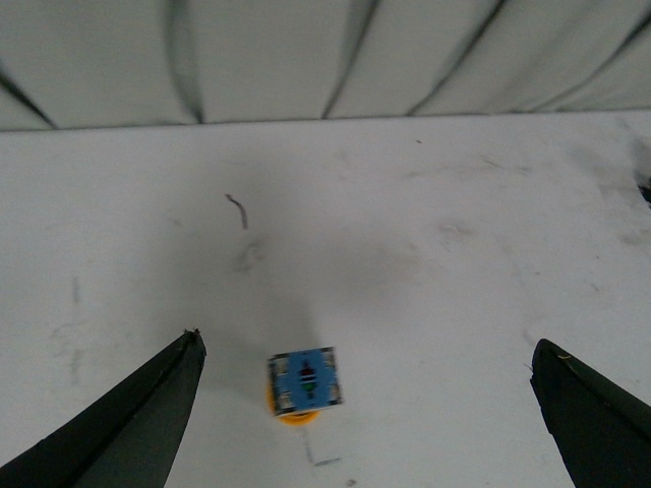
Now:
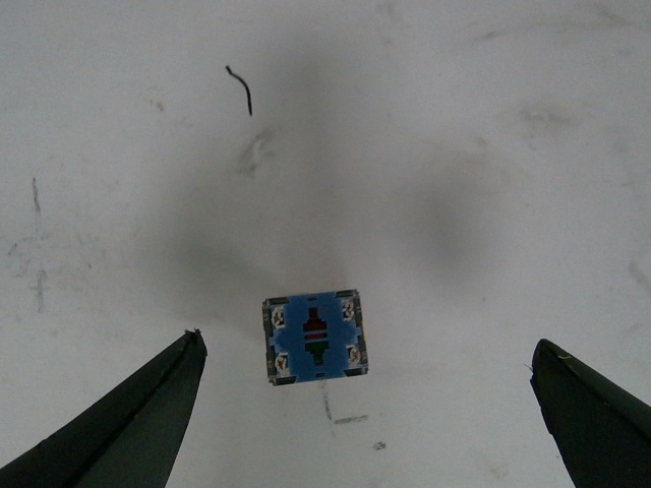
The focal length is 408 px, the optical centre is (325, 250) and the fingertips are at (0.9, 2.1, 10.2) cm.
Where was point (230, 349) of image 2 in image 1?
[232, 408]
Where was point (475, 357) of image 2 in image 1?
[419, 407]
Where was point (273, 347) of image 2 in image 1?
[277, 389]
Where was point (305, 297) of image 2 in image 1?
[300, 352]
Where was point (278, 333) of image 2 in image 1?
[282, 379]
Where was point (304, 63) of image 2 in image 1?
[284, 192]
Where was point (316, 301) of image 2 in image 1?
[307, 355]
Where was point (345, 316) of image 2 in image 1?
[326, 365]
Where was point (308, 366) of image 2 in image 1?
[304, 399]
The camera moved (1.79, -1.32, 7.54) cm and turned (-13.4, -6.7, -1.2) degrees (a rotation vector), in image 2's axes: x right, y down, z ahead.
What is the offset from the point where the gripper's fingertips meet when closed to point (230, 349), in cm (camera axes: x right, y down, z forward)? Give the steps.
Match in image 1: (232, 408)
Lens distortion: small
Corrected for the turn = (232, 408) rotated by (13.4, 6.7, 1.2) degrees = (283, 302)
Shift in x = 283 - 230 = 53 px
Pixels from centre = 283 - 325 = -42 px
Depth = (focal length * move right - pixels from centre * move ahead) / shift = (408 * 1.79 - (-42) * 7.54) / 53 = (730.32 - (-316.68)) / 53 = 1047 / 53 = 19.8 cm
Right of the camera = (x - centre x) * depth / focal length = (230 - 325) * 19.8 / 408 = -4.6 cm
Down from the camera = (y - centre y) * depth / focal length = (349 - 250) * 19.8 / 408 = 4.8 cm
From the fingertips = (right, down, depth) - fingertips = (-4.6, 4.8, 19.8) - (0.9, 2.1, 10.2) = (-5.5, 2.7, 9.6) cm
Would closing now pinch that exact spot? no
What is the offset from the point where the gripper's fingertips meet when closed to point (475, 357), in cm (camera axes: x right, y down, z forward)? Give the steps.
Match in image 1: (419, 407)
Lens distortion: small
Corrected for the turn = (419, 407) rotated by (13.4, 6.7, 1.2) degrees = (461, 310)
Shift in y = 310 - 357 = -47 px
Pixels from centre = 310 - 250 = 60 px
Depth = (focal length * move down - pixels from centre * move ahead) / shift = (408 * (-1.32) - 60 * 7.54) / (-47) = (-538.56 - 452.4) / (-47) = -990.96 / (-47) = 21.1 cm
Right of the camera = (x - centre x) * depth / focal length = (475 - 325) * 21.1 / 408 = 7.8 cm
Down from the camera = (y - centre y) * depth / focal length = (357 - 250) * 21.1 / 408 = 5.5 cm
From the fingertips = (right, down, depth) - fingertips = (7.8, 5.5, 21.1) - (0.9, 2.1, 10.2) = (6.9, 3.4, 10.9) cm
Would closing now pinch that exact spot? no
